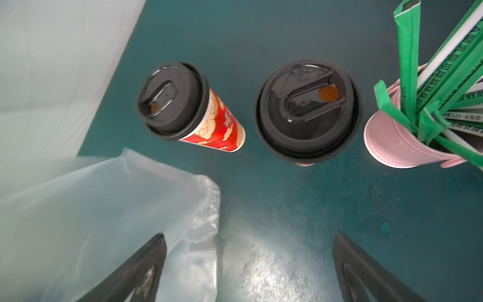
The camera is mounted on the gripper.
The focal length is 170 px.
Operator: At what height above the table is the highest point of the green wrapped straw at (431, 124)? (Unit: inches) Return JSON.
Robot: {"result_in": 5.6}
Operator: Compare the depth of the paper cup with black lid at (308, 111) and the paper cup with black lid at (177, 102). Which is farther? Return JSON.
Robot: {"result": "paper cup with black lid at (177, 102)"}
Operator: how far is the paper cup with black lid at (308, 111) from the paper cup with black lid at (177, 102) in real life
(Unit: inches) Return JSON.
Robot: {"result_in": 5.1}
